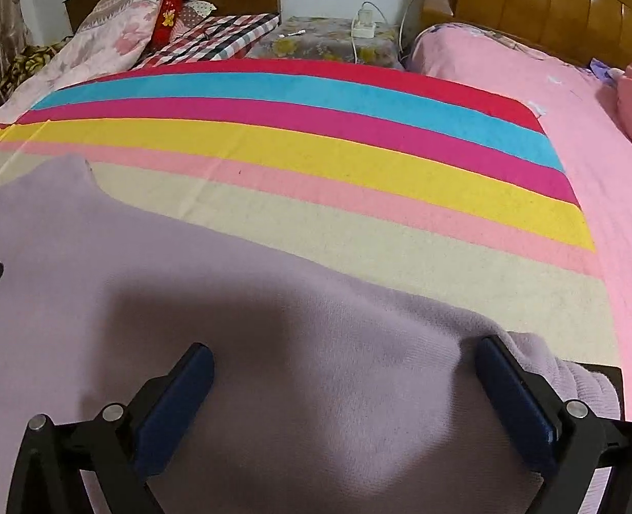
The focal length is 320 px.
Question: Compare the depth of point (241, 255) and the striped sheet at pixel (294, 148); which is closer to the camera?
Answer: Point (241, 255)

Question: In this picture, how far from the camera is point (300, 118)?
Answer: 0.217 m

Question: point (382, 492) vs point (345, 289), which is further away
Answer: Point (345, 289)

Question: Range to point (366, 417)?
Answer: 0.091 m

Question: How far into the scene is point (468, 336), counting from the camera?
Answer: 0.104 m

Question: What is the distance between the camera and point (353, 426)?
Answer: 0.090 m

